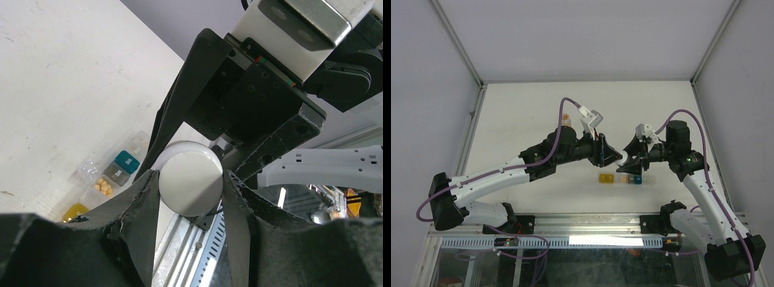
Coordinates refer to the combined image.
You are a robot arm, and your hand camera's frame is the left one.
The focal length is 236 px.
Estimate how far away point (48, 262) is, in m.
0.042
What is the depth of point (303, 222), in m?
0.069
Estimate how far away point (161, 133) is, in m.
0.170
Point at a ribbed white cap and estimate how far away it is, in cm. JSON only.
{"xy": [191, 181], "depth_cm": 13.8}
